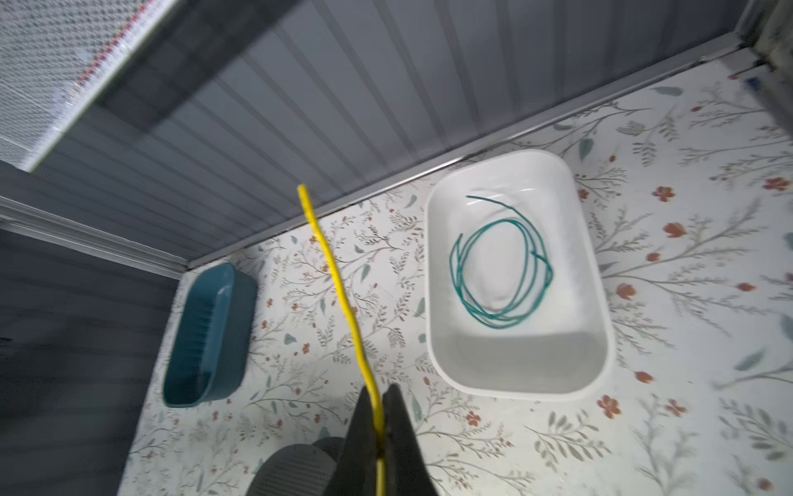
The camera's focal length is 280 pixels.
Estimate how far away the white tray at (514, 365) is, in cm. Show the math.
Real size ~ 24.5 cm
Edge pixels: (478, 162), (535, 400)
Apparent size = sqrt((535 - 478)**2 + (400 - 162)**2) = 245 px
Distance from the camera = focal length * real size / apparent size = 280 * 24.5 / 245 = 28.0 cm
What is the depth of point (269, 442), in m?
0.437
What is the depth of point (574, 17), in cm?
31.6
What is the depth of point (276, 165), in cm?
50.7
